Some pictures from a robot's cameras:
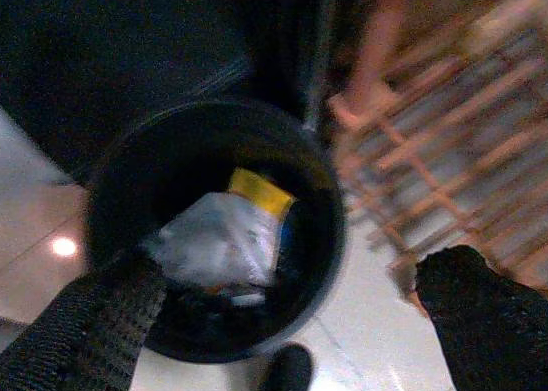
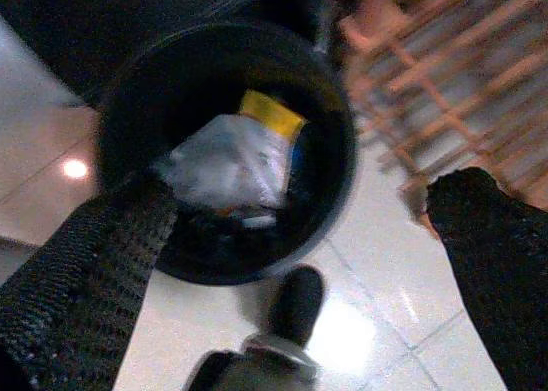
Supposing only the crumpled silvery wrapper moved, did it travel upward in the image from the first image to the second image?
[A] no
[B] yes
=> B
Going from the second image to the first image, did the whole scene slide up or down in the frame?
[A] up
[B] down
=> B
